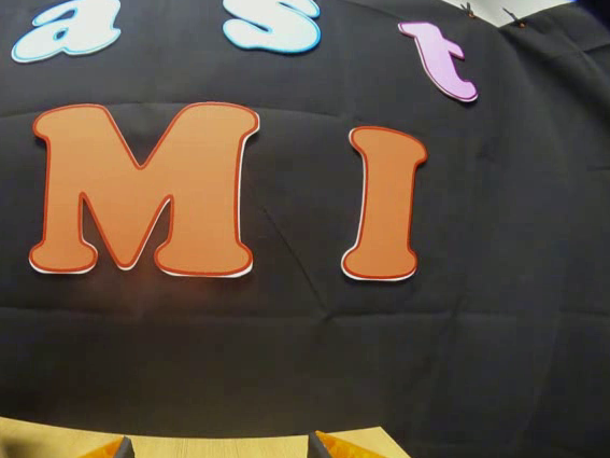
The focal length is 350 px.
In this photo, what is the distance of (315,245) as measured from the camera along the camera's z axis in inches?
22.03

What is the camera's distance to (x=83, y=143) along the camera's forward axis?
44.5 cm

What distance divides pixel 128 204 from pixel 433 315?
0.589 m

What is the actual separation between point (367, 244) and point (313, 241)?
98 mm

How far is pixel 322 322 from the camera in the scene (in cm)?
56.5

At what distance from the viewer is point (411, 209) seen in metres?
0.615

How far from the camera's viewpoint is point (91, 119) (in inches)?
17.66

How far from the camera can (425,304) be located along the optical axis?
627 millimetres

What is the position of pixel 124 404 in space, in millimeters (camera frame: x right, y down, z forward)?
(-301, 342, 462)

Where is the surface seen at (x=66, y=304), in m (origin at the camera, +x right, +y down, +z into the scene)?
(-0.373, 0.125, 0.437)

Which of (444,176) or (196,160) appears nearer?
(196,160)

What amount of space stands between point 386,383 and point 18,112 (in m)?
0.883

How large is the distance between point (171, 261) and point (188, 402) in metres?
0.284

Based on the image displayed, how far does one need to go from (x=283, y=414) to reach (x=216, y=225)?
1.321ft

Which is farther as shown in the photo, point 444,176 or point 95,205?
point 444,176

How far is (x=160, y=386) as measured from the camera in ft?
1.585

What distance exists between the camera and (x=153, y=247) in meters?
0.481

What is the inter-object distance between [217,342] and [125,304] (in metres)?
0.165

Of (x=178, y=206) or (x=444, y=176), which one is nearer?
(x=178, y=206)

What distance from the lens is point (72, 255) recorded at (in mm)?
441

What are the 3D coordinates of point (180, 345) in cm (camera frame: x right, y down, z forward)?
(-19.5, 20.9, 49.4)
